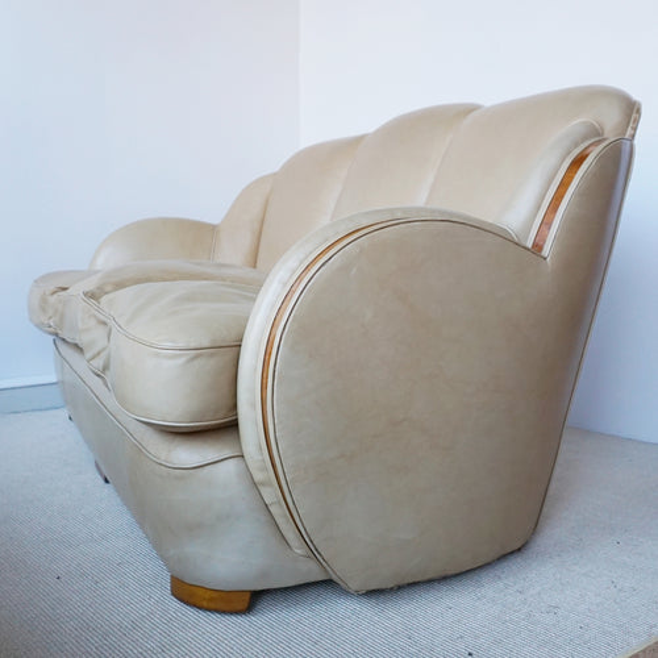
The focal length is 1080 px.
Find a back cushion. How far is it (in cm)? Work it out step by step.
Position in the image: (446, 163)
Opposite edges: (265, 211), (638, 113)
Apparent size = √((638 − 265)² + (211 − 113)²) = 386 px
Actual size ≈ 77.2 cm
Depth = focal length × actual size ÷ apparent size = 1080 × 77.2 ÷ 386 = 216.0 cm
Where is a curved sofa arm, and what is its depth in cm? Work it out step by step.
Position in the image: (420, 380)
Opposite edges: (294, 546), (621, 140)
Apparent size = √((621 − 294)² + (546 − 140)²) = 521 px
Actual size ≈ 82.7 cm
Depth = focal length × actual size ÷ apparent size = 1080 × 82.7 ÷ 521 = 171.4 cm
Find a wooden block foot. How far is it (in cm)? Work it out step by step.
Position in the image: (209, 598)
Opposite edges: (171, 588), (248, 606)
Apparent size = √((248 − 171)² + (606 − 588)²) = 79 px
Actual size ≈ 12.8 cm
Depth = focal length × actual size ÷ apparent size = 1080 × 12.8 ÷ 79 = 175.0 cm
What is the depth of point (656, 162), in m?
2.658
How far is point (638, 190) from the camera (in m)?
2.703
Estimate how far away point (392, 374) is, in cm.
167.2
